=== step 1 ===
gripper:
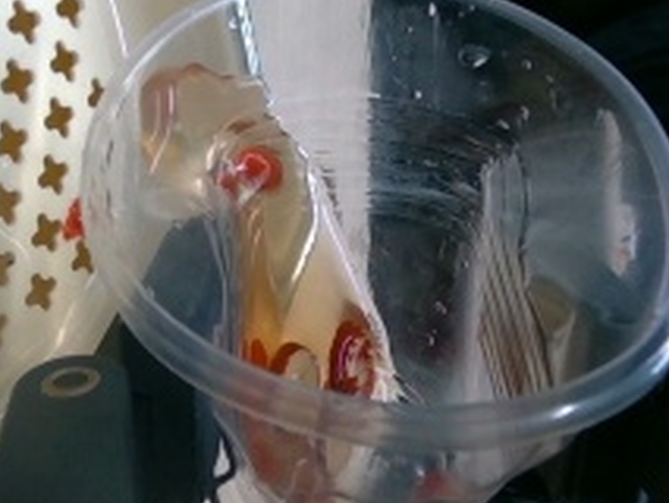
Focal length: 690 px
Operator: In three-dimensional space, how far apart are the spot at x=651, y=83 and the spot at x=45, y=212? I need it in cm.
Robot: approximately 216.7 cm
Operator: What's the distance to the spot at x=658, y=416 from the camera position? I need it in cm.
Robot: approximately 7.5 cm
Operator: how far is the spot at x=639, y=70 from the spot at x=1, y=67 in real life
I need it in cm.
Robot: approximately 221.9 cm
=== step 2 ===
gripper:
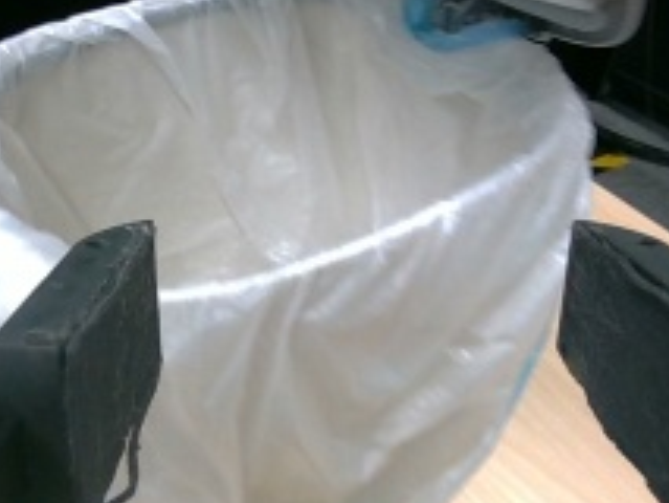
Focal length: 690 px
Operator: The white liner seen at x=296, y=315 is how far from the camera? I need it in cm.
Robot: approximately 17.6 cm
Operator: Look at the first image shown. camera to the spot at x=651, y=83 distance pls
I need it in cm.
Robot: approximately 200.2 cm
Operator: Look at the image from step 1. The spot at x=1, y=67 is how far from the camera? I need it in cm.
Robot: approximately 11.7 cm
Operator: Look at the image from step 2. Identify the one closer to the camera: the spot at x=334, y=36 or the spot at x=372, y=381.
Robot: the spot at x=372, y=381
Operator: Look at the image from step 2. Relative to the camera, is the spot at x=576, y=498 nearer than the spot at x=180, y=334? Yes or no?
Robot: no
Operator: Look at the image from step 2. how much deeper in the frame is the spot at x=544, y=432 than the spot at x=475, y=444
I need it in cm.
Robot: approximately 15.5 cm
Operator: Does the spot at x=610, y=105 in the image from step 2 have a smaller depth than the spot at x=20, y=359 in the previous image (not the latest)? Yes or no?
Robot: no
